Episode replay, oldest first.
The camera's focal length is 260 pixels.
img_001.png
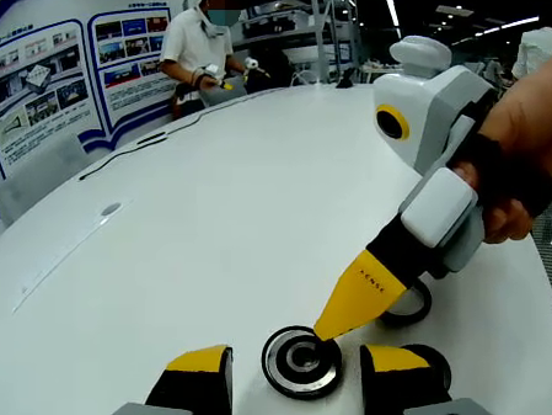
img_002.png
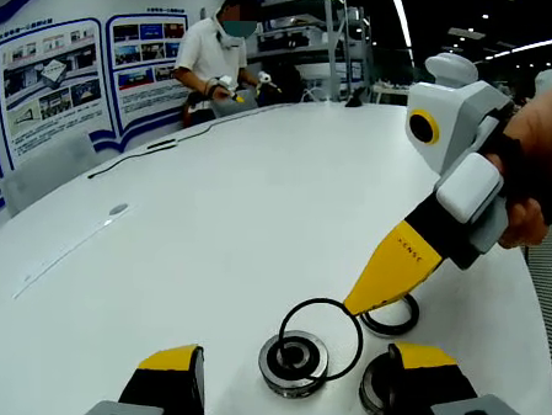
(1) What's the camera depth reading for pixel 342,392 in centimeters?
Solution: That's 12.6 centimetres.
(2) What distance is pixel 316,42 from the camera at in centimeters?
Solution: Maybe 219.1 centimetres.
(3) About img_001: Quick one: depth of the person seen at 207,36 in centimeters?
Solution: Its depth is about 131.3 centimetres.
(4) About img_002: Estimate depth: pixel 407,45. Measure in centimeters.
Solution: Roughly 455.8 centimetres.
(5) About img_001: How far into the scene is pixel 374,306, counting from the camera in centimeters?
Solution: Pixel 374,306 sits about 10.4 centimetres away.
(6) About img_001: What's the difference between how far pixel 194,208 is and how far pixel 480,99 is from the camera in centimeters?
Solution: Roughly 23.0 centimetres farther from the camera.
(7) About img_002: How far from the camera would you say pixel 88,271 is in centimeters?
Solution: It's about 26.2 centimetres away.
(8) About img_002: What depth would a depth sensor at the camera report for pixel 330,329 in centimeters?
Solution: The camera is 17.2 centimetres from pixel 330,329.
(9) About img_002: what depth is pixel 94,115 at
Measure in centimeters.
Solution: It's roughly 167.9 centimetres from the lens.
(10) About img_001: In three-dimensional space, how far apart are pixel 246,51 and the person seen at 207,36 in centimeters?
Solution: Somewhere around 140.0 centimetres.
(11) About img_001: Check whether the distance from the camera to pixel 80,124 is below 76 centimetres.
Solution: no
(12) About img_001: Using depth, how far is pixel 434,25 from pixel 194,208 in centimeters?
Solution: 677.5 centimetres or so.
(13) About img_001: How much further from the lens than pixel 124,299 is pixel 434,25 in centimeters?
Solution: The gap is 386.8 centimetres.
